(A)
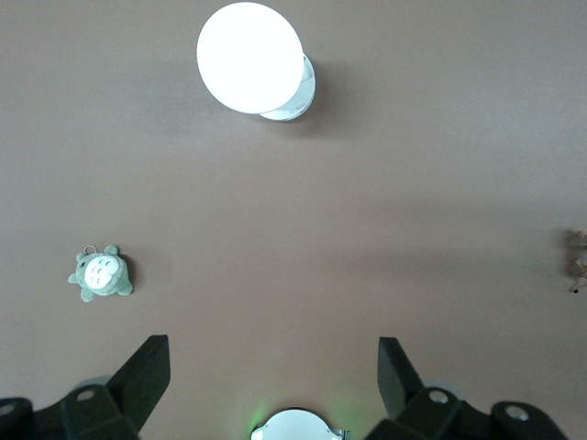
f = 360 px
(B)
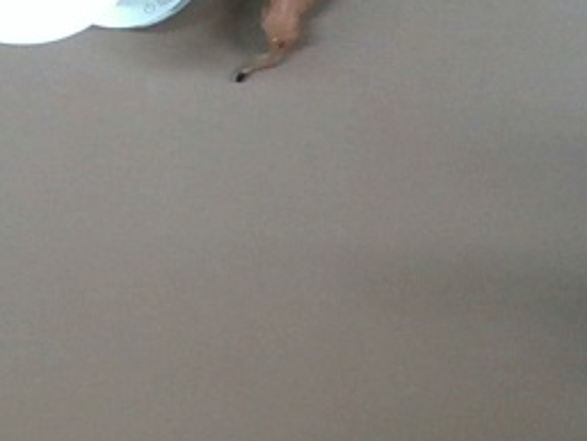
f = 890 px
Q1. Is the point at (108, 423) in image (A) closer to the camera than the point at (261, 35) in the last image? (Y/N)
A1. Y.

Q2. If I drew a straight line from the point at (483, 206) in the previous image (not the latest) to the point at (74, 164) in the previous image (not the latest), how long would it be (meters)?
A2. 0.740

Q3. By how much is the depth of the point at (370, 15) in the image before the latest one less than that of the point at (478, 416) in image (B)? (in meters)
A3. 0.111

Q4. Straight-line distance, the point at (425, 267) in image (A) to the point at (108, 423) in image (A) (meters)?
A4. 0.629

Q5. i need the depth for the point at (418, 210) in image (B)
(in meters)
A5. 0.643

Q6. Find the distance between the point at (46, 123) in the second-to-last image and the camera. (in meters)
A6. 0.636

